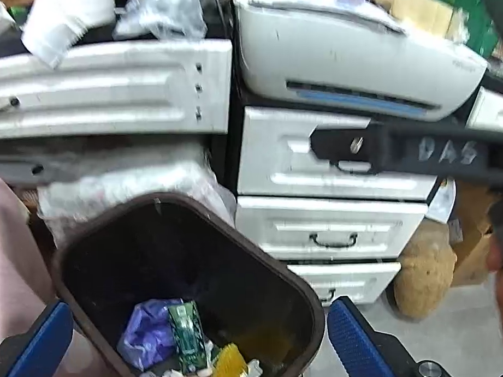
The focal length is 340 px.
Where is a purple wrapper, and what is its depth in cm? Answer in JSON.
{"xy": [147, 341], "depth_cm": 54.2}
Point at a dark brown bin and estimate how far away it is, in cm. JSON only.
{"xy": [159, 245], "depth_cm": 49.5}
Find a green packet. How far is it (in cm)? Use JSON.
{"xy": [183, 317], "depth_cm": 52.3}
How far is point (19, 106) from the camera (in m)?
0.475
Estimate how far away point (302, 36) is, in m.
0.379
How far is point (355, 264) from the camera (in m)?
0.731
